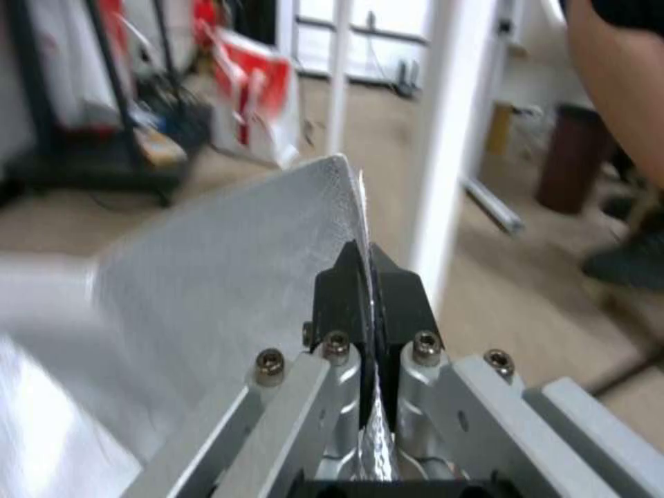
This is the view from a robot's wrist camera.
deeper object, pixel [191, 21] vs pixel [247, 149]: pixel [191, 21]
range to pixel [424, 169]: 247 mm
front-most of pixel [580, 358], pixel [72, 229]: pixel [580, 358]
